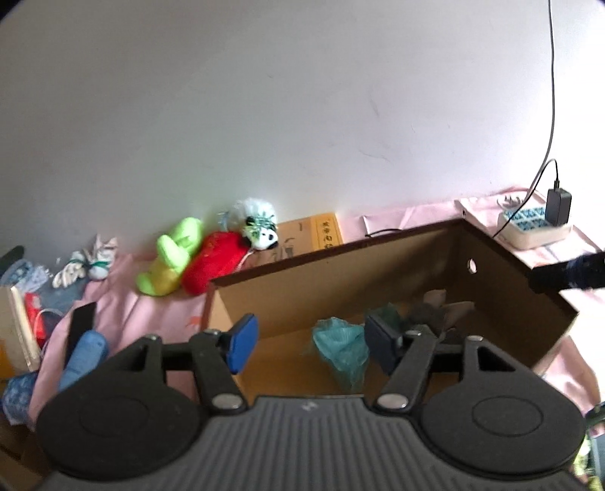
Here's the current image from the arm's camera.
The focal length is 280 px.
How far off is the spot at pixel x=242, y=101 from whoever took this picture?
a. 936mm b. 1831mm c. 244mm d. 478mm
d
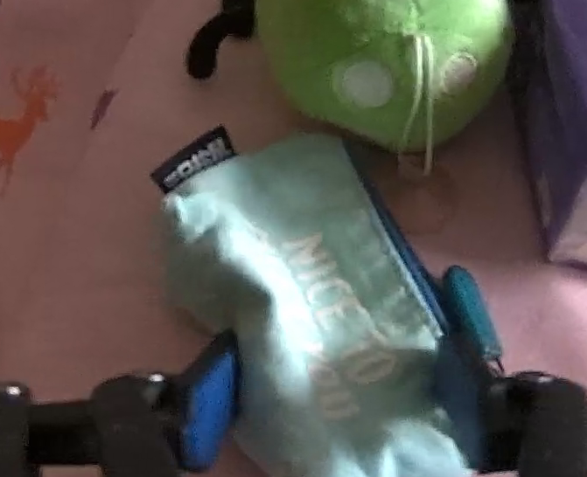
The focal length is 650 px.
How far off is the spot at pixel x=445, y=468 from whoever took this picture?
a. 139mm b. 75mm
a
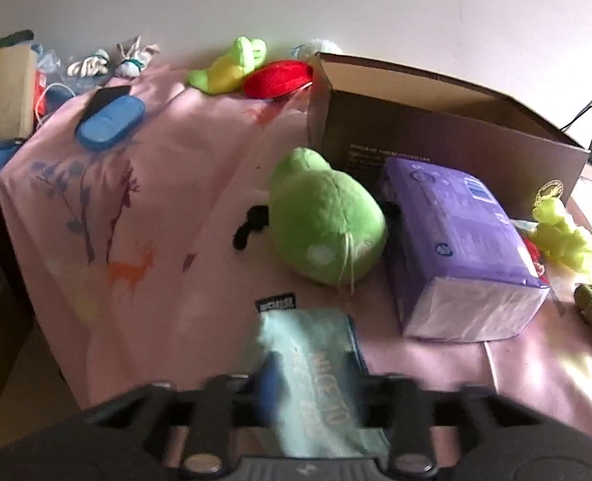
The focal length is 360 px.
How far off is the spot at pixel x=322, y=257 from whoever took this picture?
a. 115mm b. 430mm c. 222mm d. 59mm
c
